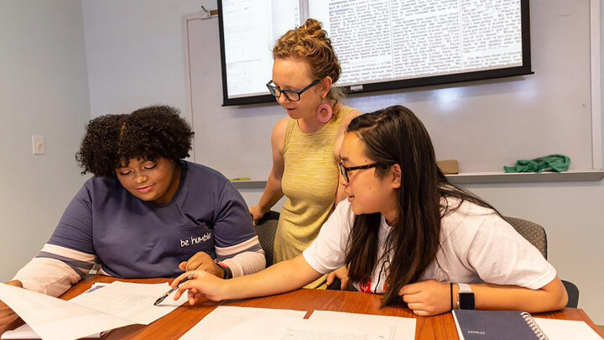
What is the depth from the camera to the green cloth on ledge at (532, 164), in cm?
191.1
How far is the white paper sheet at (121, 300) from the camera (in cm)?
93.6
